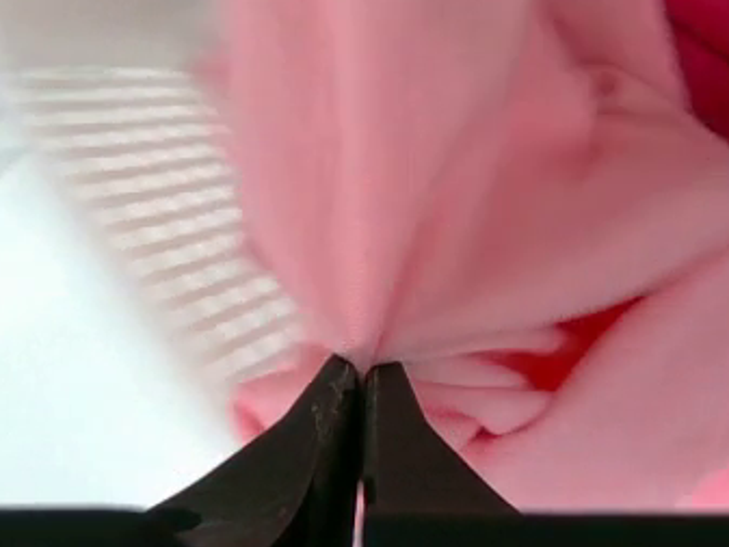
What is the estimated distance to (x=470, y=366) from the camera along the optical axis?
0.17 m

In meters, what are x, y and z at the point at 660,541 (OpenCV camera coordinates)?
(0.012, 0.011, 0.033)

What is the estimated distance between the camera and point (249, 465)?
0.09 metres

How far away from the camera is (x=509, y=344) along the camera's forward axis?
0.577 ft

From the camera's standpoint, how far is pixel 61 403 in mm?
397

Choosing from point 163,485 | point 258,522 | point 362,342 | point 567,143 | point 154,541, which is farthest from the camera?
point 163,485

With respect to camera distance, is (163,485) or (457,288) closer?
(457,288)

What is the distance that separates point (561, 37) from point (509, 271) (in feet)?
0.30

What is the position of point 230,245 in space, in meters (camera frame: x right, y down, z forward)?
(-0.047, -0.010, 0.304)

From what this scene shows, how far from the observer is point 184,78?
329 mm

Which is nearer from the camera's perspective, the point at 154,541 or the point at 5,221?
the point at 154,541

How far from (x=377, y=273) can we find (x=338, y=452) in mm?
52

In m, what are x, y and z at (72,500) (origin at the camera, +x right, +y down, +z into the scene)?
(-0.134, 0.105, 0.398)

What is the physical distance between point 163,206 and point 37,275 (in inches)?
5.19

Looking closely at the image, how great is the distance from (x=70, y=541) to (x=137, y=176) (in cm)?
27.3

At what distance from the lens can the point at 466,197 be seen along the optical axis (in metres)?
0.17

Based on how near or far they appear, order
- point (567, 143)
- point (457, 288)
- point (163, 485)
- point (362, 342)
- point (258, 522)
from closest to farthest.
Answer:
point (258, 522), point (362, 342), point (457, 288), point (567, 143), point (163, 485)

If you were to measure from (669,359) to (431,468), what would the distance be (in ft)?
0.39

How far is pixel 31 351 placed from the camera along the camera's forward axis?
40.1cm

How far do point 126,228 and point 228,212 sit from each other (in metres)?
0.04

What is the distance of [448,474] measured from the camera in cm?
9.0

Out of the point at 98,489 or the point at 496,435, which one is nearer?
the point at 496,435

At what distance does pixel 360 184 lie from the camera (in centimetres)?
15.3
